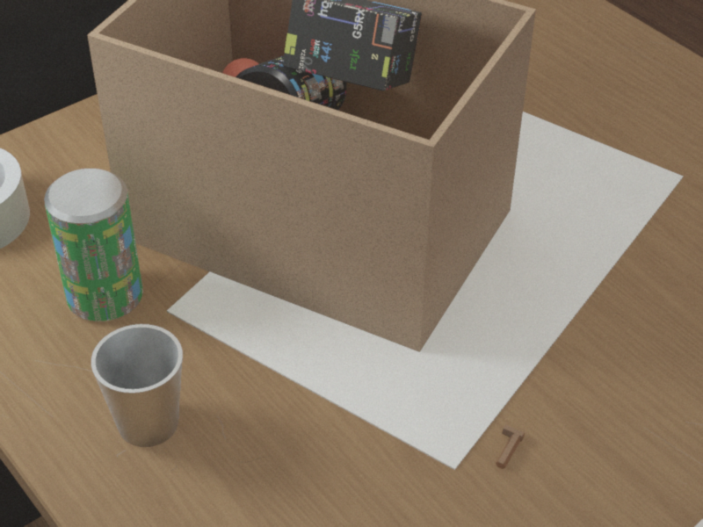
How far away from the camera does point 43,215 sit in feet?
3.823

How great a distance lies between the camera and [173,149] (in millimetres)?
1028

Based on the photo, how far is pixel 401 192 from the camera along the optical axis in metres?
0.935

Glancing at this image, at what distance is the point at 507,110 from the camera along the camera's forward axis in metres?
1.042

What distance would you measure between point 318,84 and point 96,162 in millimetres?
279

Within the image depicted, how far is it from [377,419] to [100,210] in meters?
0.275

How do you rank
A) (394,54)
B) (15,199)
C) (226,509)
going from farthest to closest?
1. (15,199)
2. (394,54)
3. (226,509)

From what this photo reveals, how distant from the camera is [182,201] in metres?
1.066

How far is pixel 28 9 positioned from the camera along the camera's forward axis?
1363mm

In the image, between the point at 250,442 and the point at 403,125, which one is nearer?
the point at 250,442

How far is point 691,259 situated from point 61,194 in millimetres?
556

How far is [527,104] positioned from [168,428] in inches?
21.31

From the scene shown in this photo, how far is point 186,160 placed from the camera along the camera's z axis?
1028mm

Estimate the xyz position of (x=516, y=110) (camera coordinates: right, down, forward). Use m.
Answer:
(0.141, -0.131, 1.068)

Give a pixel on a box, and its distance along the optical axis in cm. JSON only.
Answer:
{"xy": [352, 41], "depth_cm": 100.1}

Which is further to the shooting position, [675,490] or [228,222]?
[228,222]

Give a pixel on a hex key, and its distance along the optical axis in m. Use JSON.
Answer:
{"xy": [510, 445], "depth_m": 0.969}

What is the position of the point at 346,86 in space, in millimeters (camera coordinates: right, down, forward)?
(-4, -159, 1121)

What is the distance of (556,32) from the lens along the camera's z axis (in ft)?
4.546
